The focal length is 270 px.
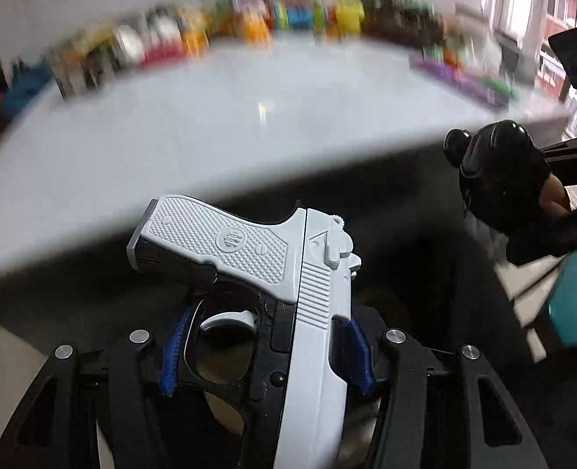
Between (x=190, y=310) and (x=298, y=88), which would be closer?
(x=190, y=310)

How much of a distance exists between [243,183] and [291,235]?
0.208ft

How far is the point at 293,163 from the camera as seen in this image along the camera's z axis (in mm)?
166

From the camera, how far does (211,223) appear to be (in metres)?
0.098

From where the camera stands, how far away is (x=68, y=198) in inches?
5.53

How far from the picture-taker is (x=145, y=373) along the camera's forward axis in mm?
60

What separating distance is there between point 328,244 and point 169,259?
60mm

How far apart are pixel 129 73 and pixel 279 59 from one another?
0.231m

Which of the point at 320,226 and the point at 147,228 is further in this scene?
the point at 320,226

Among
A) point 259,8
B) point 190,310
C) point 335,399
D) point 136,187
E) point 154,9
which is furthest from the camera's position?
point 154,9

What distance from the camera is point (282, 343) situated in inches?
3.04

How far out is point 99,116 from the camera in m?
0.217

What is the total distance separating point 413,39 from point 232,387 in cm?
61.8

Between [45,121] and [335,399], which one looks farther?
[45,121]

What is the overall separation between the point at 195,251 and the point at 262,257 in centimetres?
2.4

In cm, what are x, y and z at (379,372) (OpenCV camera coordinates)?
(2.6, 3.9, 6.7)

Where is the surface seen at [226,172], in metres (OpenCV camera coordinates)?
(-0.037, -0.037, 0.155)

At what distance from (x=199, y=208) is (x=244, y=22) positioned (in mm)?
454

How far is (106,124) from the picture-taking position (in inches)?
8.01

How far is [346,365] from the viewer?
3.14 inches

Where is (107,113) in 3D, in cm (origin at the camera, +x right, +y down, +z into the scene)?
(-19.0, -12.7, 22.0)

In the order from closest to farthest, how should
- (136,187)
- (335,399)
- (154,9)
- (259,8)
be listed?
(335,399) → (136,187) → (259,8) → (154,9)

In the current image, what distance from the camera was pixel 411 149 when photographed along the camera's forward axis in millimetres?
197
